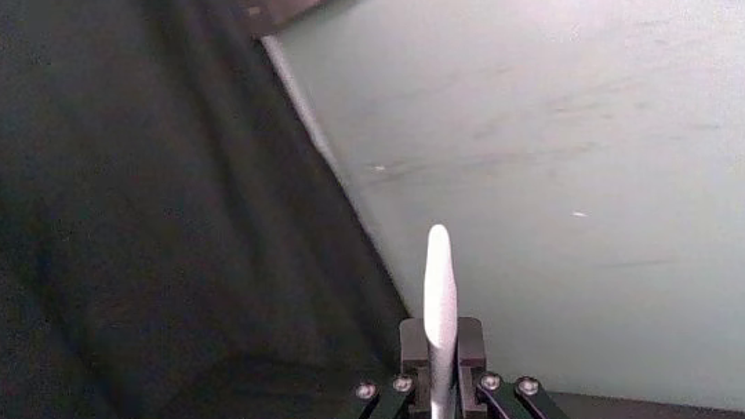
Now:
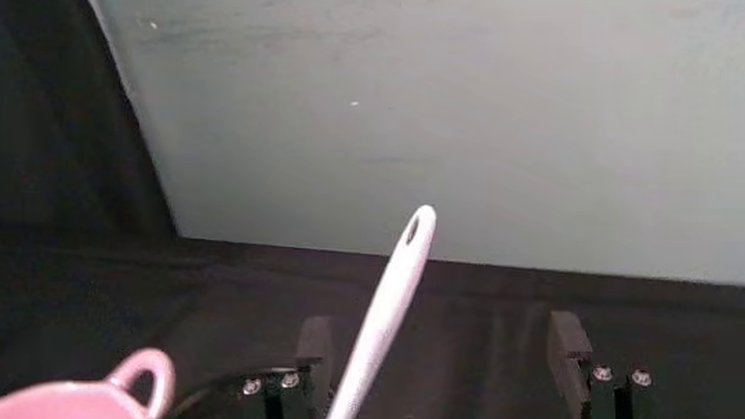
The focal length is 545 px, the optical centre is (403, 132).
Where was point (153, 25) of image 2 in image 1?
[381, 168]
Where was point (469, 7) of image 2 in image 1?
[685, 108]
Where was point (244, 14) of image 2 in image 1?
[458, 147]
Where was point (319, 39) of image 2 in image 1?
[532, 159]
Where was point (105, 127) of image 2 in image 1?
[353, 261]
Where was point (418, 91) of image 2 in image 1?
[645, 196]
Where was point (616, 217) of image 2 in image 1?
out of view
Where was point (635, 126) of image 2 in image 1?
out of view
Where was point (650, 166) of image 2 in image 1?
out of view
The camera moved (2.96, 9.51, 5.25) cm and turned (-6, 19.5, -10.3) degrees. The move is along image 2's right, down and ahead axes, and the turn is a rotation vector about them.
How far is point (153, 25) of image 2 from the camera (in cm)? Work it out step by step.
Same point in image 1: (381, 168)
Lens distortion: small
Corrected for the turn = (381, 168) rotated by (6, -19.5, 10.3) degrees = (184, 89)
Shift in y = 89 − 25 = 64 px
Pixels from centre = 89 − 132 = -43 px
Depth = (focal length × move down − pixels from centre × move ahead) ÷ shift = (545 × 9.51 − (-43) × 5.25) ÷ 64 = (5182.95 − (-225.75)) ÷ 64 = 5408.7 ÷ 64 = 84.5 cm
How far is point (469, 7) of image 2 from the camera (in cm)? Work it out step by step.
Same point in image 1: (685, 108)
Lens distortion: small
Corrected for the turn = (685, 108) rotated by (6, -19.5, 10.3) degrees = (484, 86)
Shift in y = 86 − 7 = 79 px
Pixels from centre = 86 − 132 = -46 px
Depth = (focal length × move down − pixels from centre × move ahead) ÷ shift = (545 × 9.51 − (-46) × 5.25) ÷ 79 = (5182.95 − (-241.5)) ÷ 79 = 5424.45 ÷ 79 = 68.7 cm
